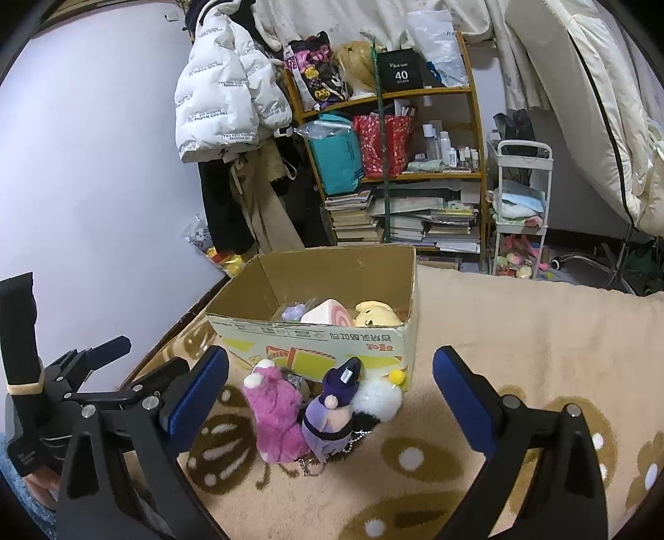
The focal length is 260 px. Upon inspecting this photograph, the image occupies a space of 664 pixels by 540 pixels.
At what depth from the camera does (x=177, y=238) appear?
108.7 cm

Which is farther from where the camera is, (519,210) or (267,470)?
(519,210)

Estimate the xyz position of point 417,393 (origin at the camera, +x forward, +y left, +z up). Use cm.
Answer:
(26.4, -10.1, -13.6)

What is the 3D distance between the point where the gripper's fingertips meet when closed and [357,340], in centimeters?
10.4

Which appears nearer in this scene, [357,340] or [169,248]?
[357,340]

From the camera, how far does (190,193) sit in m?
1.098

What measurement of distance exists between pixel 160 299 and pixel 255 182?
726 millimetres

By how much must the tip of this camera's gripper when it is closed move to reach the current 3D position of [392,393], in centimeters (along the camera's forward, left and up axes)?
(10.0, -6.0, -7.9)

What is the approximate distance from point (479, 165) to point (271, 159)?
853 millimetres

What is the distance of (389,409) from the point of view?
0.220 metres

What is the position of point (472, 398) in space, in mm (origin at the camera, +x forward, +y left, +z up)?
(71, -49, -42)

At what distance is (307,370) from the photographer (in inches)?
11.43

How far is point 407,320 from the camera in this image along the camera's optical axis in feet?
0.685

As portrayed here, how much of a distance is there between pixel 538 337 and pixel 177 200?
137.3cm

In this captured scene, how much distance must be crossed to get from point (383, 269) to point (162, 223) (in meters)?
1.118

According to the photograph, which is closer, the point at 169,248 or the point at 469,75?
the point at 469,75

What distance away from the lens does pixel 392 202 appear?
1018 mm

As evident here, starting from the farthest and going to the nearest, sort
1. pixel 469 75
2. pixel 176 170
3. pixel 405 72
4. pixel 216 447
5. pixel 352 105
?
pixel 176 170 → pixel 352 105 → pixel 405 72 → pixel 469 75 → pixel 216 447

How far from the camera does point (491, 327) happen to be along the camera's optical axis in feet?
0.993

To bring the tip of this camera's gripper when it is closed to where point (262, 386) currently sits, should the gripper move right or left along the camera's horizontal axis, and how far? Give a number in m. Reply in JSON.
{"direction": "left", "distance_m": 0.063}

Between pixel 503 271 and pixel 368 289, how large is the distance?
0.767 meters

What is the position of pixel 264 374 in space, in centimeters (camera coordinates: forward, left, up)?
(24.4, 6.7, -10.1)

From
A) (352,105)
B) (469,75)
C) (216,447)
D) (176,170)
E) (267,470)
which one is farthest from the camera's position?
(176,170)

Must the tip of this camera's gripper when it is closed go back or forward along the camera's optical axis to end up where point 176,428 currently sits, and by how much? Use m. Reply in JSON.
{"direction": "back", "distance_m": 0.069}

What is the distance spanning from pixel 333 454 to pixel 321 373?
98 mm

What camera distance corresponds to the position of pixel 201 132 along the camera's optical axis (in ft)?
2.082

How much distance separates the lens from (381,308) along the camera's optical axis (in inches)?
12.84
